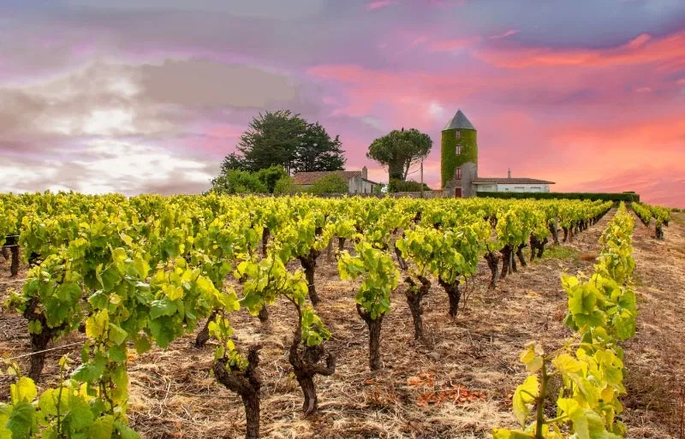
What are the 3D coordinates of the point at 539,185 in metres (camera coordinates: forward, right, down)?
(73.00, 28.33, -4.94)

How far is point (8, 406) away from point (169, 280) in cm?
202

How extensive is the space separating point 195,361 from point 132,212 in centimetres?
940

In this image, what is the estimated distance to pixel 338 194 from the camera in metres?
46.0

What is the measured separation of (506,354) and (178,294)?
4.51 metres

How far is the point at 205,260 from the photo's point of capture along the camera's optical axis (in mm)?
6199

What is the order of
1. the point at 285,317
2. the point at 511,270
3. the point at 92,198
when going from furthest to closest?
the point at 92,198
the point at 511,270
the point at 285,317

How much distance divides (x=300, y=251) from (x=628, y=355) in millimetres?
5340

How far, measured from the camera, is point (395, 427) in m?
4.69

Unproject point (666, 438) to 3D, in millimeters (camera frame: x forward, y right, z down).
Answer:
(4641, 2970, 2009)

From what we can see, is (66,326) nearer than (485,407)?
No

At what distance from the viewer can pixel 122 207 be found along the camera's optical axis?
16.3m

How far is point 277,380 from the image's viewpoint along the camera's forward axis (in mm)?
5801

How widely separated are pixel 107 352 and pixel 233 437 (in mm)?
1613

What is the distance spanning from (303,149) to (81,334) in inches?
2421

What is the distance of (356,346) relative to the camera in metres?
6.96

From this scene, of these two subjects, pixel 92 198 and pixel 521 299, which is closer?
pixel 521 299

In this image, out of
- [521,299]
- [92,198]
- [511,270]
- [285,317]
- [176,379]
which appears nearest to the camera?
[176,379]

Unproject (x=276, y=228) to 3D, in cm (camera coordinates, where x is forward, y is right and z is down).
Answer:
(1345, -174, 23)

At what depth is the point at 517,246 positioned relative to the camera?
1270cm

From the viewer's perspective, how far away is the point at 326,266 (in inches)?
525

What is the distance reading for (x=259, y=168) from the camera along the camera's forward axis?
2547 inches

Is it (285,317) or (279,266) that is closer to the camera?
(279,266)
